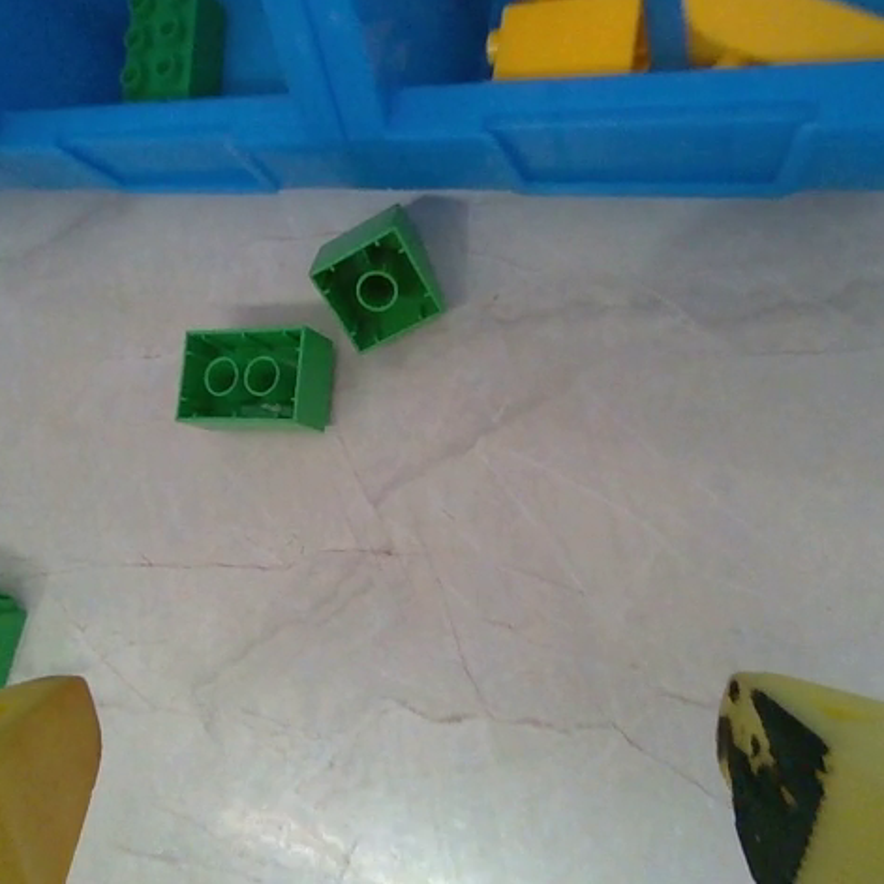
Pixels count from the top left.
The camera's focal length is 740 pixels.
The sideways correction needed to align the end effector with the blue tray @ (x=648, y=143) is 5.9 cm right.
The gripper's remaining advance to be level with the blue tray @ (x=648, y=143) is 12.3 cm.
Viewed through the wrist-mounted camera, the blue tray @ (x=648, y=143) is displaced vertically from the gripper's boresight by 5.8 cm up.
